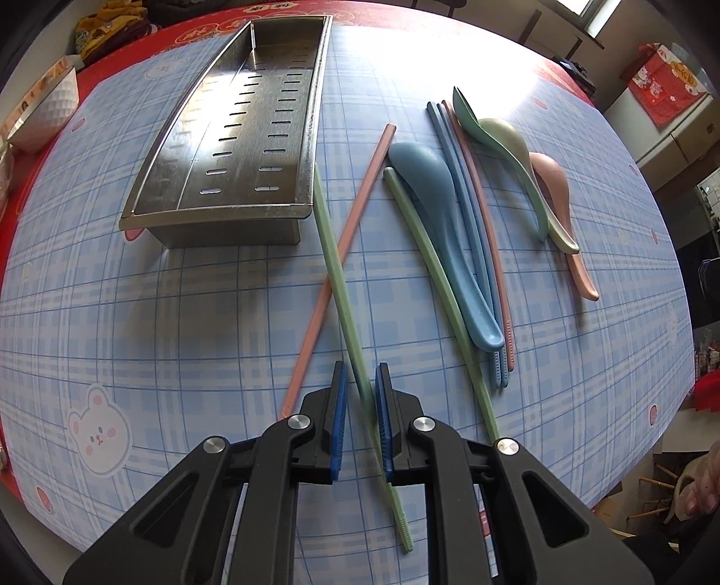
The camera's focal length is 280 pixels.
Question: Compute the norm of the vector from the pale green spoon at <536, 185> to the steel tray at <234, 149>. Measure in centimetres.
Answer: 23.1cm

Question: As seen in the photo, which lies farther from the camera: the pink spoon at <567, 216> or the green chopstick at <335, 270>?
Answer: the pink spoon

Question: The teal spoon at <491, 140> is how far from the camera? Measure in centimetres.
Answer: 16.9cm

Question: What distance separates pixel <317, 88> from the camera? Measure in centimetres.
Answer: 12.9cm

Question: how far away is the worktop at <135, 315> from the camera in this shot
Measure in centimetres.
Answer: 12.0cm

Question: Looking at this photo, what's the depth of the blue spoon at <446, 234>? Measure in centimetres.
Answer: 14.9cm

Question: How far away does the pink chopstick at <356, 221> sit from the point where this was shot? Measure in centimetres.
Answer: 15.0cm

